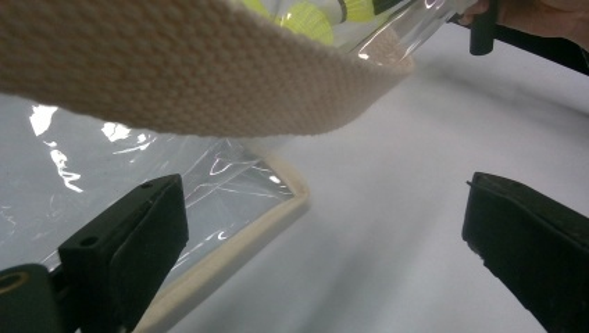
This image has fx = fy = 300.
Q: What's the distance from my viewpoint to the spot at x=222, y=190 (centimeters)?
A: I'd say 18.1 cm.
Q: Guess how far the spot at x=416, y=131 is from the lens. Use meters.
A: About 0.270 m.
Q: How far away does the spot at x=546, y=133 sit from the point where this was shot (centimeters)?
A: Depth: 31.4 cm.
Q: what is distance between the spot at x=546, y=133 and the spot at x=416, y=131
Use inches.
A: Roughly 6.4 in in a straight line.
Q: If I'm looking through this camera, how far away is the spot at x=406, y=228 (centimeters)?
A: Estimated at 19.1 cm.
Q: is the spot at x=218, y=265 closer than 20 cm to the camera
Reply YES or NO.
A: YES
